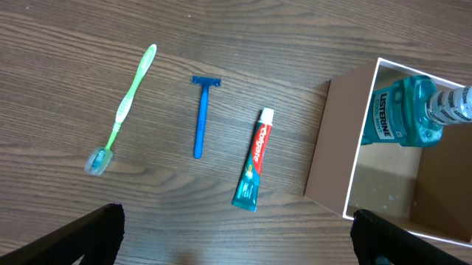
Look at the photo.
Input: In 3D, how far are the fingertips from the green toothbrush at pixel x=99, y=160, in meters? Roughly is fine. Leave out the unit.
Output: 0.26
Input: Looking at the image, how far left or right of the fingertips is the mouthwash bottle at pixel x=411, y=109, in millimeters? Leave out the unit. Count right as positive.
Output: 178
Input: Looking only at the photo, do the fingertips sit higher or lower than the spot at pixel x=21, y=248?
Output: higher
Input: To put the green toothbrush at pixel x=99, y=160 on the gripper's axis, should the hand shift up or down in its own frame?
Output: down
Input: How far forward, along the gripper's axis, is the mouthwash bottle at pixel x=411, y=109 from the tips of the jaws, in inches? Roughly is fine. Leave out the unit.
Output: 6
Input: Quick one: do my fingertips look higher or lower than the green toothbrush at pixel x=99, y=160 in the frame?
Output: lower
